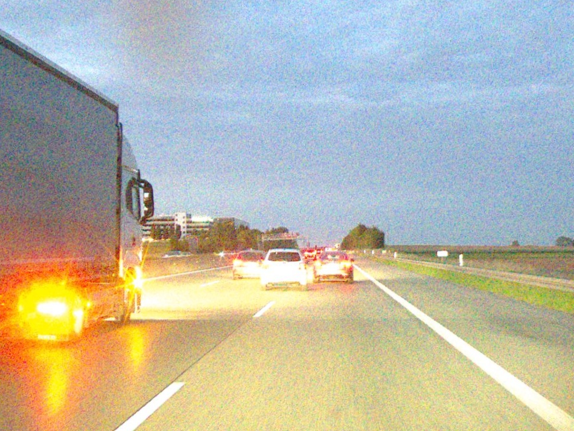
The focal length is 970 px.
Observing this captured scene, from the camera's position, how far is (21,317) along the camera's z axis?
548 inches

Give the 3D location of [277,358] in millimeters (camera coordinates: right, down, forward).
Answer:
(-122, 1907, 13662)

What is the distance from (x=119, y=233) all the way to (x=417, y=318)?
7.15 metres

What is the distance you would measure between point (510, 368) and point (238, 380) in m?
3.62

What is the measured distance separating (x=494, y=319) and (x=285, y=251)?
14.5 metres

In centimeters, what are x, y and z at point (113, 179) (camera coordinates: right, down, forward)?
(-318, -63, 1831)

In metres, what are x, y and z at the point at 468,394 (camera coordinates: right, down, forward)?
(1.93, 1.82, 10.23)

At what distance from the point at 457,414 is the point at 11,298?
24.7 feet

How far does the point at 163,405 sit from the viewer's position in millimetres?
9525

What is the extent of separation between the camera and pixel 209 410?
30.3 feet

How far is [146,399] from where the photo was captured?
9885mm

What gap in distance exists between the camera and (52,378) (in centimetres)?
1162

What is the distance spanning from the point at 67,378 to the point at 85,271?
477cm

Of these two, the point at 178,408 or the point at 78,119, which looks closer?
the point at 178,408

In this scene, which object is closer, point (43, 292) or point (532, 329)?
point (43, 292)

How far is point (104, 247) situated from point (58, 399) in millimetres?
7536

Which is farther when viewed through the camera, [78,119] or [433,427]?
[78,119]

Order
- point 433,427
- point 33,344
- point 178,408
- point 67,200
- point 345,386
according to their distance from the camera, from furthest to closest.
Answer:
point 67,200 > point 33,344 > point 345,386 > point 178,408 > point 433,427

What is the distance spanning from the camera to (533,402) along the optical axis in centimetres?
961

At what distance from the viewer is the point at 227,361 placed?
1306 cm

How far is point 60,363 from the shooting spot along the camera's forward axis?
13.1 meters

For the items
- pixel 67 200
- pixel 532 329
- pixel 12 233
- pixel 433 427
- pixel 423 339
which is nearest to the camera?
pixel 433 427

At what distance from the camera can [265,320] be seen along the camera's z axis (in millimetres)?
20913
